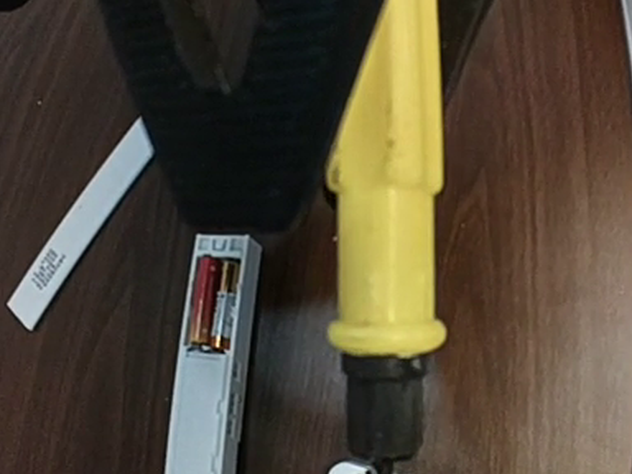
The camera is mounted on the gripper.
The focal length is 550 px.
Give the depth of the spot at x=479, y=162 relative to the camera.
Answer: 275 mm
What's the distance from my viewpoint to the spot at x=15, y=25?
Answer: 433 mm
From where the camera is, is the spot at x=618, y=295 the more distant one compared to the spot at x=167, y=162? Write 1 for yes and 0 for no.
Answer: 1
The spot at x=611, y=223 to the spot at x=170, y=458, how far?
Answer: 241 mm
